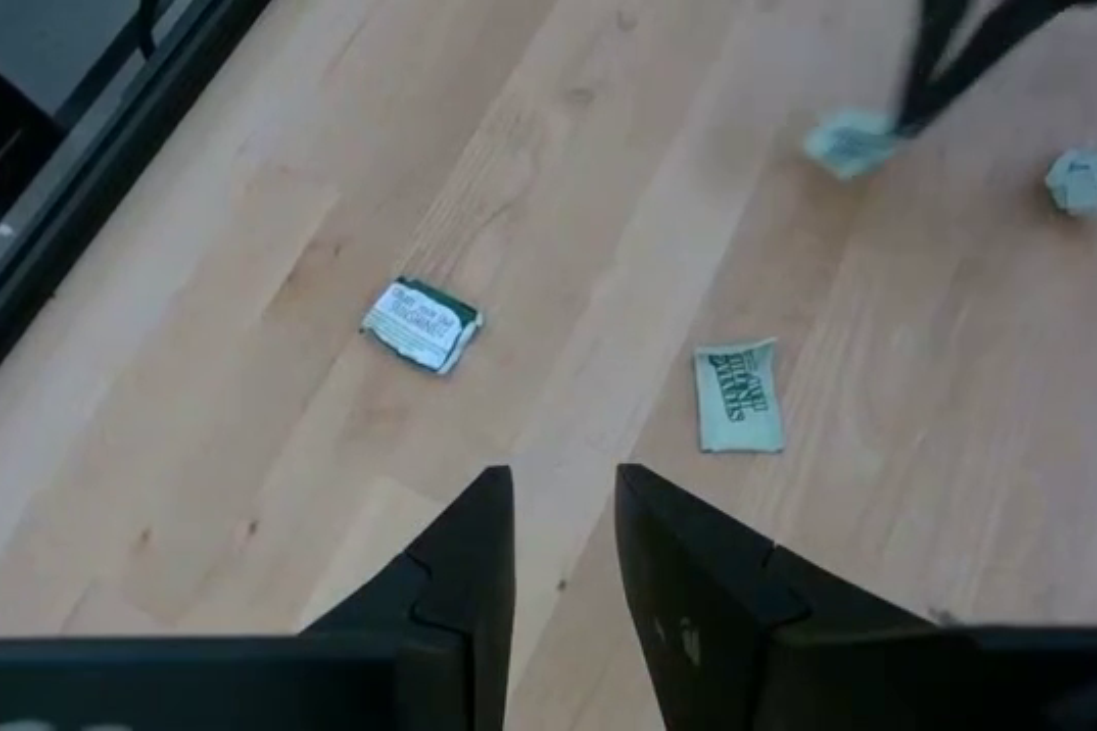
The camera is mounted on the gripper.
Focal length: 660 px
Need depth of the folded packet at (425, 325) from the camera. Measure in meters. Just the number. 0.314
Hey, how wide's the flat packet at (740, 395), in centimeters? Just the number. 3.4
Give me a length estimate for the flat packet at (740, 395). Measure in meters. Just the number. 0.048
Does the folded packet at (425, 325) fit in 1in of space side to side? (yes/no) No
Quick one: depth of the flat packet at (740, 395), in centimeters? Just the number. 29.0
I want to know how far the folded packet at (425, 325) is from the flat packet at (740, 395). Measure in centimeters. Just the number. 14.6
